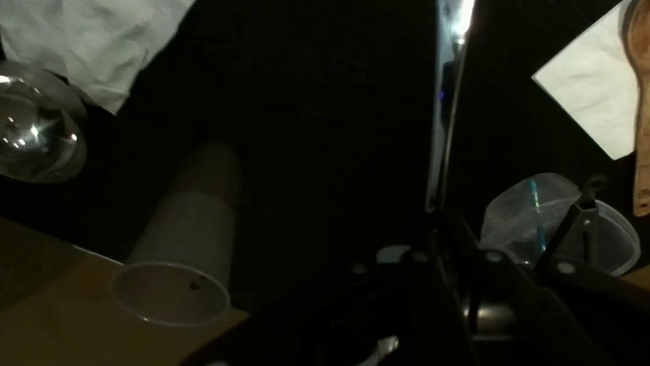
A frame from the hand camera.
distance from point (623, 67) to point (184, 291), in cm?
44.2 centimetres
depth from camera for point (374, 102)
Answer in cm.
42.6 centimetres
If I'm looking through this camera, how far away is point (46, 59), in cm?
40.9 centimetres
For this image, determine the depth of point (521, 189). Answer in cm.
47.9 centimetres
